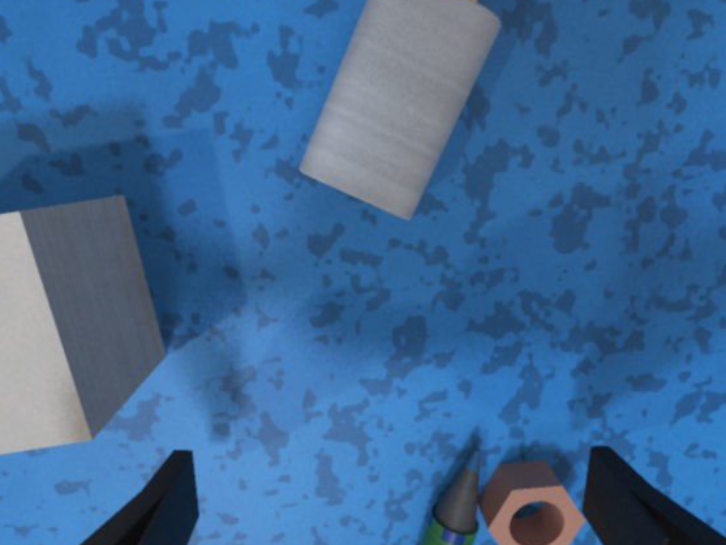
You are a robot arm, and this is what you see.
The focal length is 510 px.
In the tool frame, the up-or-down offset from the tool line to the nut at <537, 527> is 3.0 cm down.
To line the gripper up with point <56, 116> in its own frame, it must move 9.4 cm up.
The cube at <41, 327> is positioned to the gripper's left.
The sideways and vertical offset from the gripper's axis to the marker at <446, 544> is 1.8 cm to the right and 2.8 cm down.
